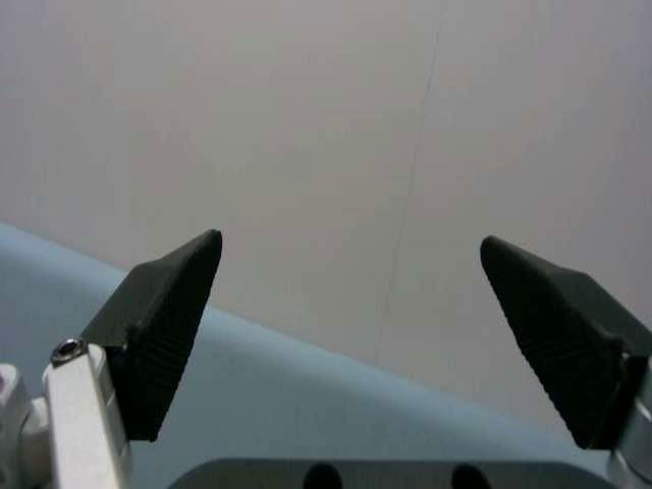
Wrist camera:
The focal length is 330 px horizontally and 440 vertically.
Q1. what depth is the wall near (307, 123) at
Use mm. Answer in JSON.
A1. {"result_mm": 773}

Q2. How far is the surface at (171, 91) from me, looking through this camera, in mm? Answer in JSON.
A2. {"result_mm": 787}

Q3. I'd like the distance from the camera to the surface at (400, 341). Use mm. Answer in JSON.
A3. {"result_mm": 712}

